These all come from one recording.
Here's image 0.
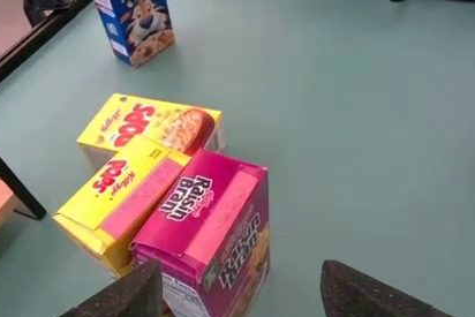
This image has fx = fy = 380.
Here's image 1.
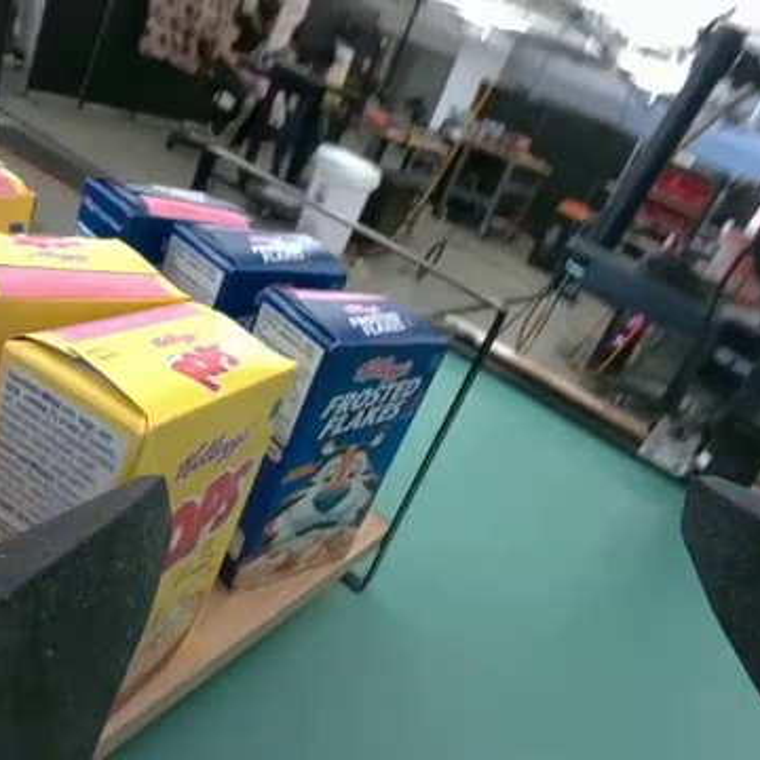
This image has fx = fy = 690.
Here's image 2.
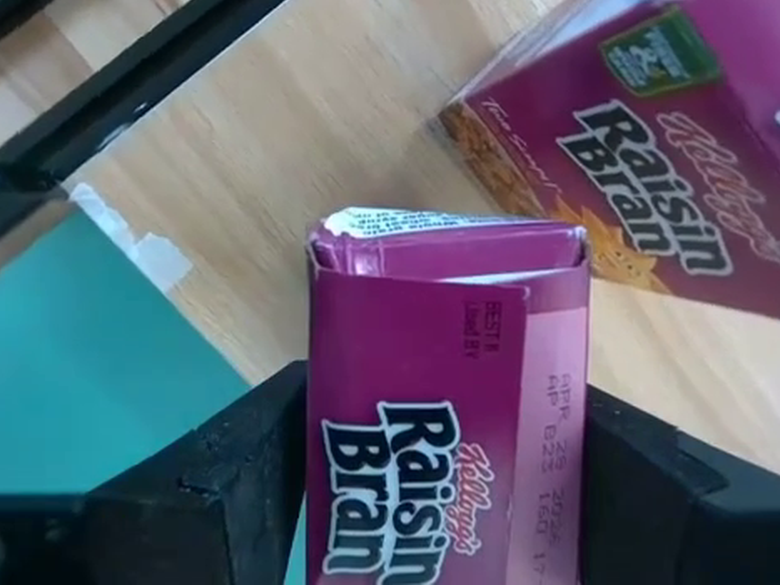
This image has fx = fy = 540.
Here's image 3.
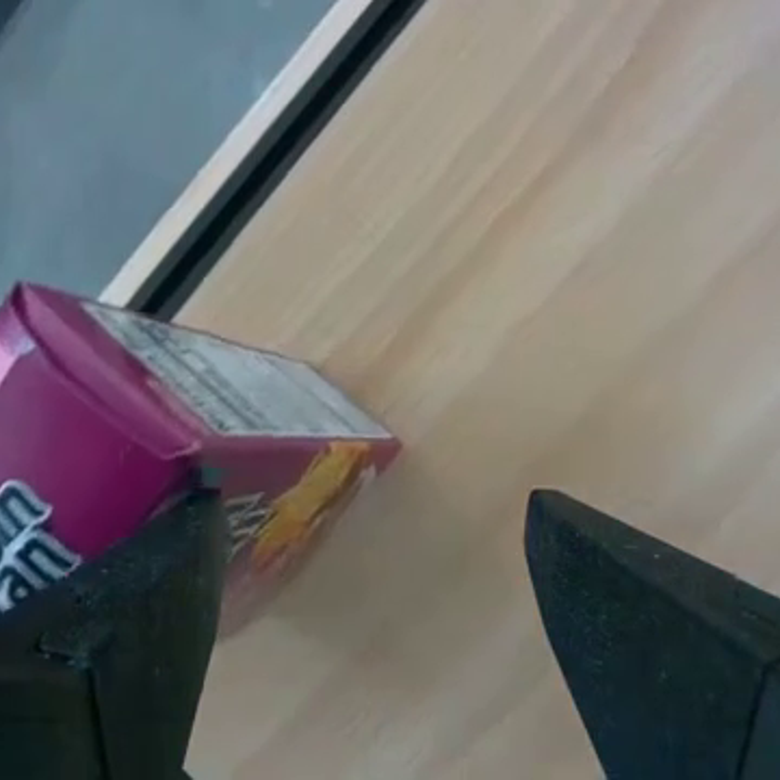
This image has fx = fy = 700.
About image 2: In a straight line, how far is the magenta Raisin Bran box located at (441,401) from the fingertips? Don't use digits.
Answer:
Forty-one millimetres
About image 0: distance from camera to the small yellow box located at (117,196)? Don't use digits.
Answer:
One hundred ninety-eight millimetres
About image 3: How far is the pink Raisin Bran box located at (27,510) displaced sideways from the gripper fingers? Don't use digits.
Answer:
Left fifty-two millimetres
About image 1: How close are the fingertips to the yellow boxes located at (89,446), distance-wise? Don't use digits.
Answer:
Eighty-four millimetres
